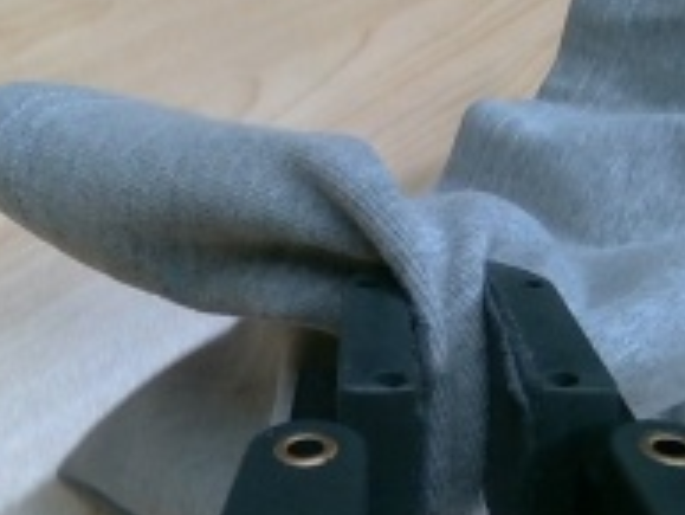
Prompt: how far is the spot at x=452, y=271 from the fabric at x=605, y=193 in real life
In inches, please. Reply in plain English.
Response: Looks like 4 in.

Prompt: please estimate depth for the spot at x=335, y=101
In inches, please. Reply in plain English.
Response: Roughly 12 in.

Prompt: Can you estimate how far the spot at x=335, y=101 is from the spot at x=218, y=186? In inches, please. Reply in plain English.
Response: Looks like 8 in.

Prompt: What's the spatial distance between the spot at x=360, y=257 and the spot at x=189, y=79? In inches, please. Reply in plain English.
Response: Roughly 8 in in a straight line.

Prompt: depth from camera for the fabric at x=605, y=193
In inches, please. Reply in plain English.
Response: Depth: 7 in.

